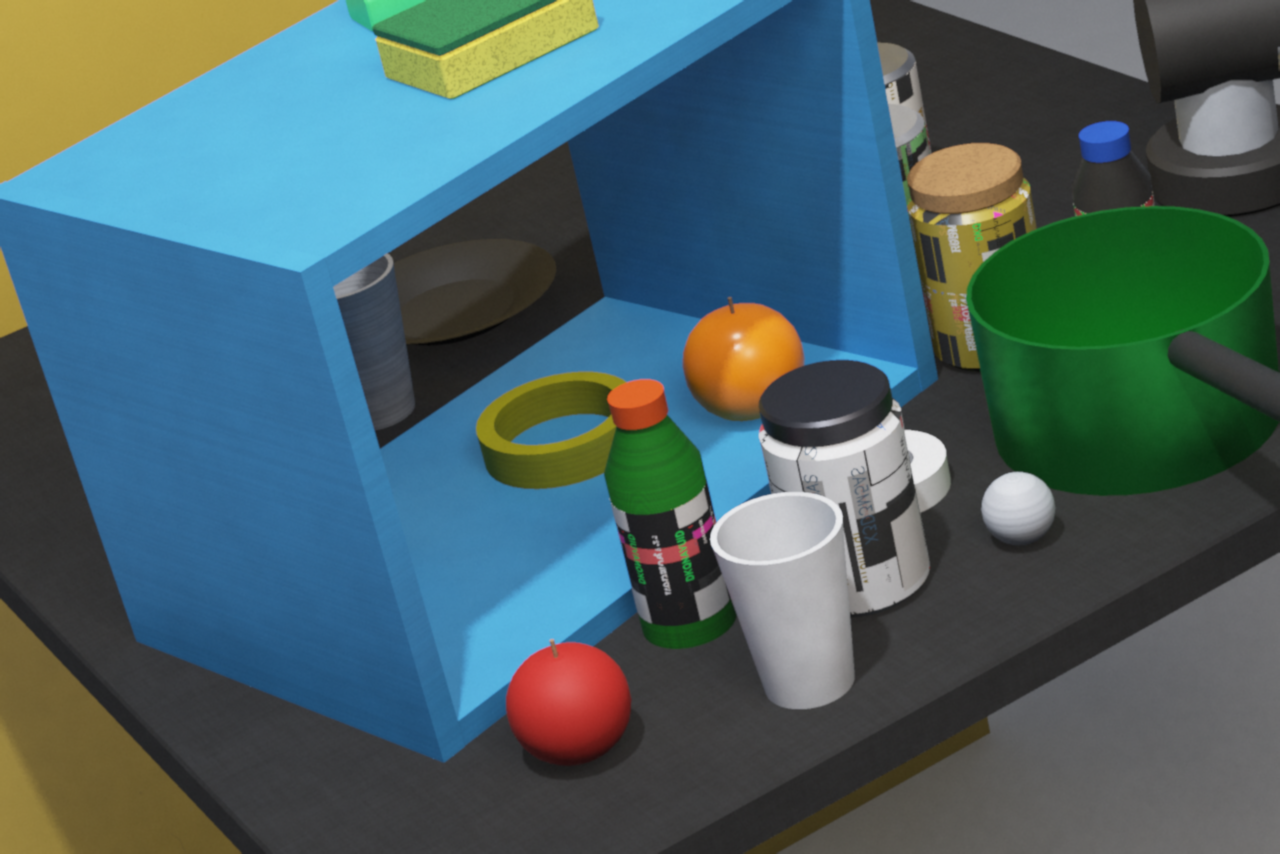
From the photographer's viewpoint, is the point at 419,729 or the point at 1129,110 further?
the point at 1129,110

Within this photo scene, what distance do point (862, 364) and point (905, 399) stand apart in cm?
21.0

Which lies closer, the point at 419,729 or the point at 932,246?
the point at 419,729

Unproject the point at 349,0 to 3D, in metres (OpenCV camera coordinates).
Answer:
(-0.167, -0.245, 1.702)

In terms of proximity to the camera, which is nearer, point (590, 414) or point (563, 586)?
point (563, 586)

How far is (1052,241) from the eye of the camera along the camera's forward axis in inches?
68.70

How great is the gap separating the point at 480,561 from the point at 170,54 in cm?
62.1

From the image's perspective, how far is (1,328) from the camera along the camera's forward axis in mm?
2149

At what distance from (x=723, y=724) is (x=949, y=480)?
0.242 meters

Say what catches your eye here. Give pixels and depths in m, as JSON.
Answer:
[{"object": "pot", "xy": [1138, 388], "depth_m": 1.610}, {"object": "jar", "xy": [852, 467], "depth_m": 1.545}]

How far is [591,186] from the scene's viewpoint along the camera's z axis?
1.917 meters

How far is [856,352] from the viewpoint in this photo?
182.1 cm

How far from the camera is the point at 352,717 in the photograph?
1.600 metres

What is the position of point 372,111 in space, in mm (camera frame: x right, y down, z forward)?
(-143, -168, 1583)

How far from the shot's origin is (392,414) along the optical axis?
1.899 metres

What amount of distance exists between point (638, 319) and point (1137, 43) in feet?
7.781

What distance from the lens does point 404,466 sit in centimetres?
181.7

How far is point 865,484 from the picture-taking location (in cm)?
155.2
